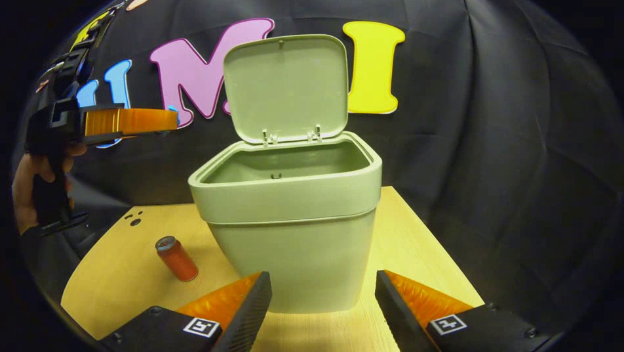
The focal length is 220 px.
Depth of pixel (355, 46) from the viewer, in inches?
I'd say 16.4 inches.
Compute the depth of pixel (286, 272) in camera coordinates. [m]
It's roughly 0.226 meters from the lens.
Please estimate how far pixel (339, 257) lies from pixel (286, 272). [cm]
Somewhere around 6.9 centimeters.
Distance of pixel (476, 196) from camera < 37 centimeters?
Nope.
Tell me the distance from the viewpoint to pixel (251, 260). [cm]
21.6 centimeters from the camera.
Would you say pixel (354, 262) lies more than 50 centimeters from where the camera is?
Nope.
